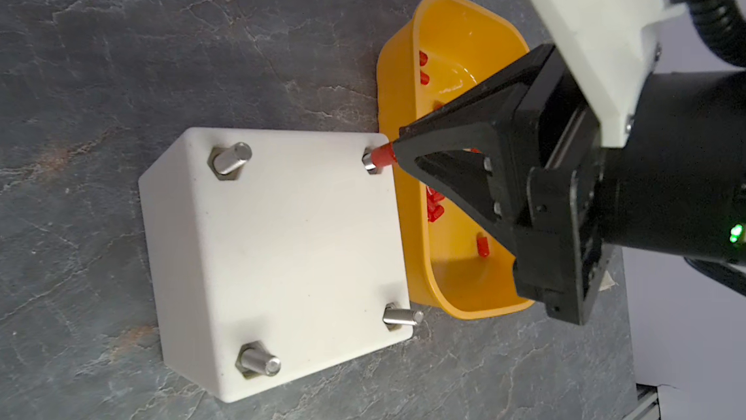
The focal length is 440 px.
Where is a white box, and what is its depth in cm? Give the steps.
Pixel: (274, 246)
Endpoints: (259, 130), (291, 380)
Apparent size = sqrt((291 - 259)**2 + (380 - 130)**2) = 252 px
True size ~ 10.6 cm
Depth = focal length * true size / apparent size = 440 * 10.6 / 252 = 18.5 cm
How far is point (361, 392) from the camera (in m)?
0.35
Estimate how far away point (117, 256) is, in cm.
25.3
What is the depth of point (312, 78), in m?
0.34
